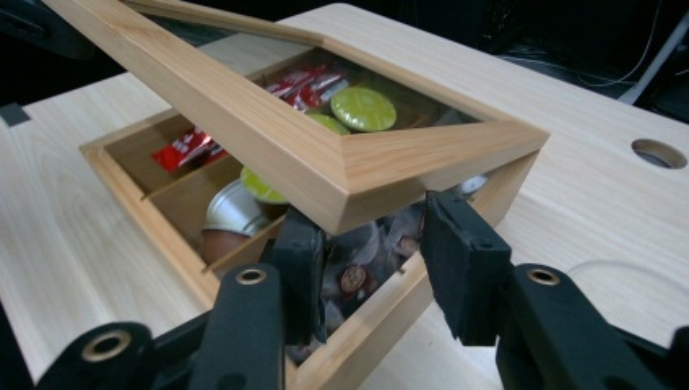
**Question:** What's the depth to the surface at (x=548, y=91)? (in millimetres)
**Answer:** 452 mm.

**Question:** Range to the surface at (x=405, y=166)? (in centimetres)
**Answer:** 10.2 cm.

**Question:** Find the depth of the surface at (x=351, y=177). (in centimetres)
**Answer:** 8.4 cm.

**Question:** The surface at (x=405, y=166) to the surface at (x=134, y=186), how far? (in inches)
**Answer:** 7.3 in.

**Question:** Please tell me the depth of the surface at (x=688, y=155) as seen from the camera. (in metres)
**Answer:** 0.368 m.

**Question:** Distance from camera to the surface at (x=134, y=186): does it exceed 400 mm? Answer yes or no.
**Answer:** No.

